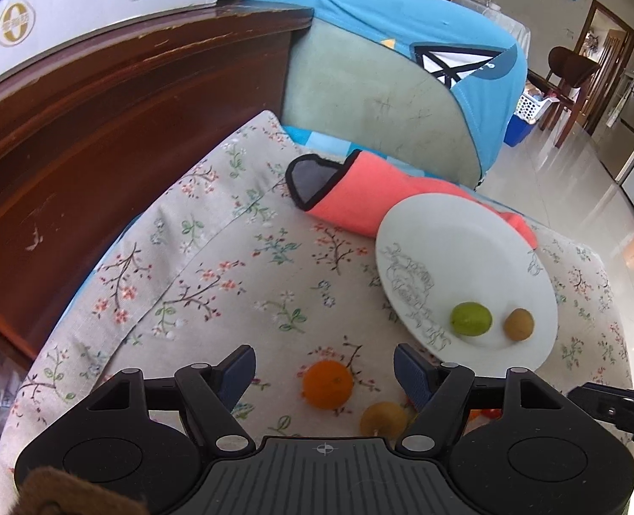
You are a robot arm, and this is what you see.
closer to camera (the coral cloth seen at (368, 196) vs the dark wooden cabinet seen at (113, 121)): the dark wooden cabinet
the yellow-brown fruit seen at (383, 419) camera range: 6.6 inches
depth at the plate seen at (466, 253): 11.5 inches
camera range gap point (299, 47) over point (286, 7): 3.6 inches
